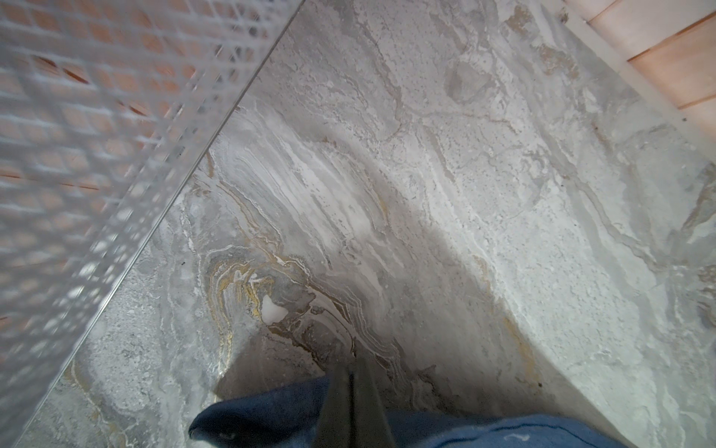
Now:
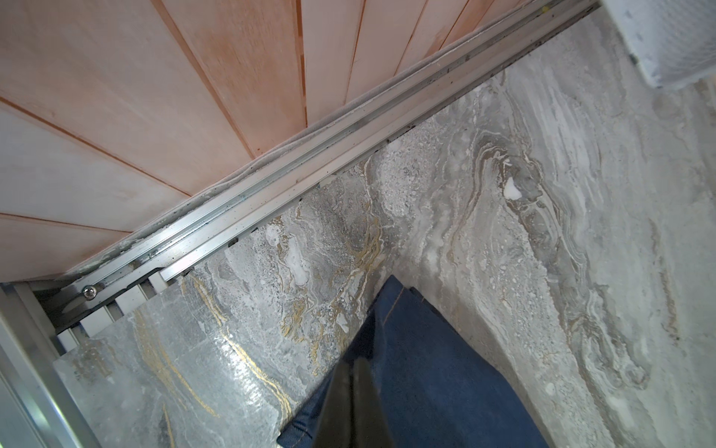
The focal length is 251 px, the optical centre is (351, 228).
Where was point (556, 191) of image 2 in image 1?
[333, 283]
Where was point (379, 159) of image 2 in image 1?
[86, 355]
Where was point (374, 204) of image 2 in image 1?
[104, 410]
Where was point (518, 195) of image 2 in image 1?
[283, 313]
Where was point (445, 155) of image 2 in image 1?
[169, 310]
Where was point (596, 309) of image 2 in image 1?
[425, 399]
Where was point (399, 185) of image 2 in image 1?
[124, 374]
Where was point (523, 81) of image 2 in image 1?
[240, 155]
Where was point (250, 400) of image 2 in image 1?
out of view
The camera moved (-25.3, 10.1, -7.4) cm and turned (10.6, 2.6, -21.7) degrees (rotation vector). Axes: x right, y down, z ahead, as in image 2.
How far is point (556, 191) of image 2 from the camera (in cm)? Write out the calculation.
Same point in image 1: (333, 283)
Lens distortion: small
With the camera's turn undone = (333, 283) rotated by (-10.6, -2.6, 21.7) degrees = (291, 320)
Parallax in x = 291 - 556 = -265 px
Pixels from centre = 291 - 351 = -60 px
Depth = (focal length · move right - pixels from centre · move ahead) / parallax = (251 · (-25.3) - (-60) · (-7.4)) / (-265) = (-6350.3 - 444) / (-265) = -6794.3 / (-265) = 25.6 cm
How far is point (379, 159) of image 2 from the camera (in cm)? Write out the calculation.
Same point in image 1: (86, 355)
Lens distortion: small, but non-square pixels can throw off triangulation
Estimated depth ≈ 23.7 cm
